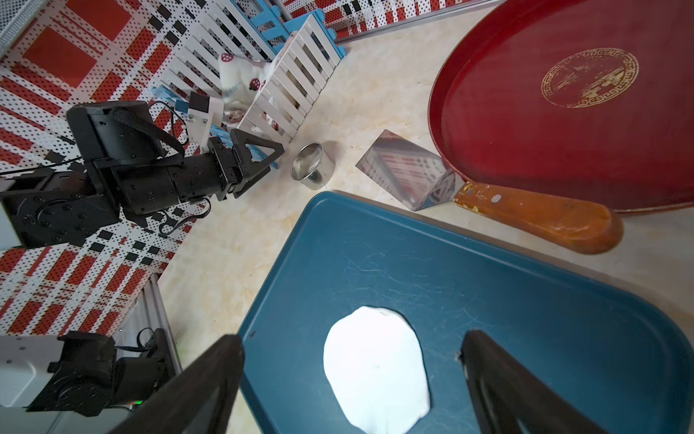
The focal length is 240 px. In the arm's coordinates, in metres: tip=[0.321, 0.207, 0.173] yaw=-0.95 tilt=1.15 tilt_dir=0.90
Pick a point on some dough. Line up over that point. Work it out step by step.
Dough: at (375, 367)
Where the gripper would land: (446, 375)
Error right in the image ≈ -0.065 m
Error up in the image ≈ 0.007 m
Image right, in the arm's axes = (cos(yaw), sin(yaw)) = (cos(-0.95), sin(-0.95)) = (0.582, -0.813)
Image up, in the arm's axes = (-sin(yaw), cos(yaw)) = (0.813, 0.582)
Move = error right × image right + error up × image up = -0.065 × (0.582, -0.813) + 0.007 × (0.813, 0.582) = (-0.032, 0.057) m
Goal = tip + move = (0.321, 0.207) + (-0.032, 0.057) = (0.289, 0.264) m
Length of the move = √((-0.032)² + 0.057²) = 0.065 m
Lined up before the move (within 0.02 m)? 0.065 ≥ 0.02, so no
